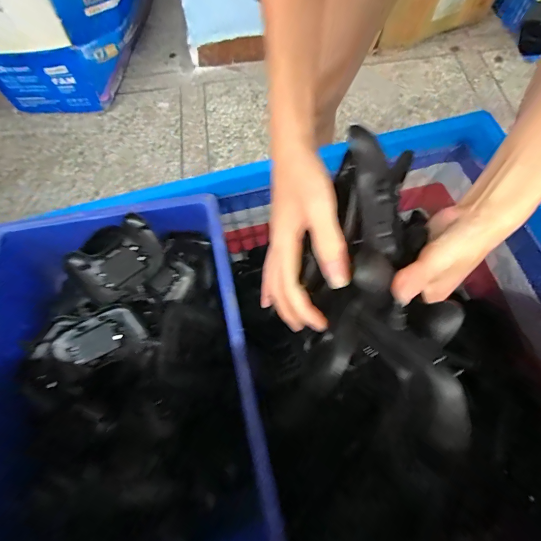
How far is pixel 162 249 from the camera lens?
452 mm

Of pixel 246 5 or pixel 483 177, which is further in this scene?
pixel 246 5

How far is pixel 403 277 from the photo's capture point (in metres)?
0.202

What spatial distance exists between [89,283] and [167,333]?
13.8 centimetres

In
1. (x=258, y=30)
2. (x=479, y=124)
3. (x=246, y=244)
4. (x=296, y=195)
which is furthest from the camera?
(x=258, y=30)

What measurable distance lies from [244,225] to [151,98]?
0.887 meters

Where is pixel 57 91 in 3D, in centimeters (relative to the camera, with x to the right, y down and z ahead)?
(-73.3, -61.4, 110.6)

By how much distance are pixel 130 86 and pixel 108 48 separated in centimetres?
15.0

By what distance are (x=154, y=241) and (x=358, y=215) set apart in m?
0.316

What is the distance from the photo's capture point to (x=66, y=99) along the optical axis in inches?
44.42

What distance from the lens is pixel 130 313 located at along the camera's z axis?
41.8cm

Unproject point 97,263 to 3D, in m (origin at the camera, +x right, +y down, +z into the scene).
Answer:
(-0.233, -0.010, 0.432)

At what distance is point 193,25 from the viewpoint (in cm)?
106.9

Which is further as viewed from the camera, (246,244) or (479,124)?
(246,244)

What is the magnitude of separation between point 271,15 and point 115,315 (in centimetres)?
36.4

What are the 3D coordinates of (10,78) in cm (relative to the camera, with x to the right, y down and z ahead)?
(-84.7, -62.5, 104.6)

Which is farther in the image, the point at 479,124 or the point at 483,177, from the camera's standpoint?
the point at 479,124

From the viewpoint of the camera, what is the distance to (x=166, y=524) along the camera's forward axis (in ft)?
1.142

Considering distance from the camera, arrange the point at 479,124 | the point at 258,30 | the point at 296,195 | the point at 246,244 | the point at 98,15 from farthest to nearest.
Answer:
1. the point at 258,30
2. the point at 98,15
3. the point at 246,244
4. the point at 479,124
5. the point at 296,195

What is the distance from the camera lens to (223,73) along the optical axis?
1.198 metres

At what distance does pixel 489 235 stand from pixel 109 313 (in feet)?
1.355

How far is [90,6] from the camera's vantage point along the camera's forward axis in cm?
95.3

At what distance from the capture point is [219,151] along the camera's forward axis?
3.468 feet
